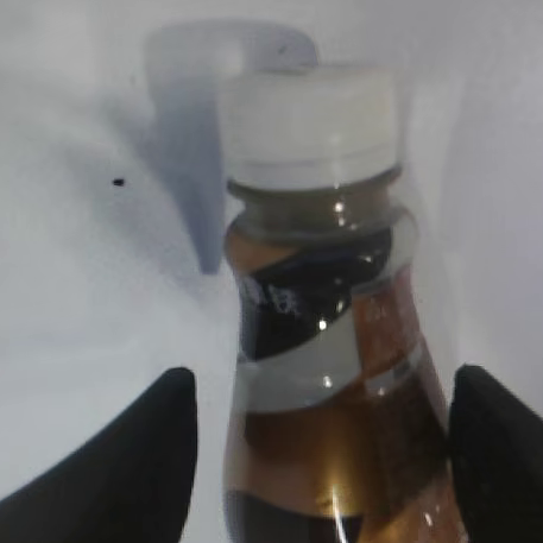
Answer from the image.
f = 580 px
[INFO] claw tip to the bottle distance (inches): 0.7
